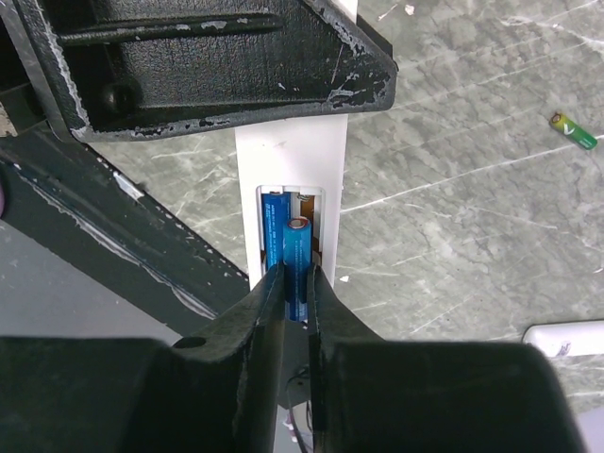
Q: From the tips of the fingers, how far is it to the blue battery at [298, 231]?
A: About 2.5cm
